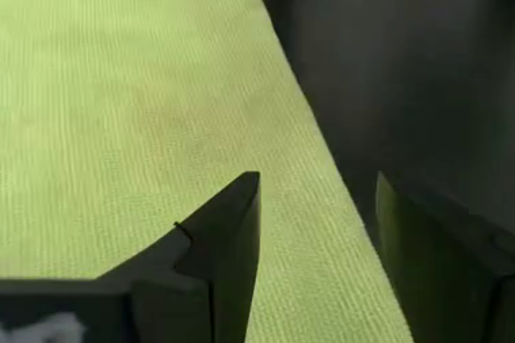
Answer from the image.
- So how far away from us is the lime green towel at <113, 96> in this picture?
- The estimated depth of the lime green towel at <113, 96> from the camera is 0.201 m.
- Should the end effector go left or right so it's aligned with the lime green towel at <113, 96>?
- Relative to the gripper, the lime green towel at <113, 96> is on the left.
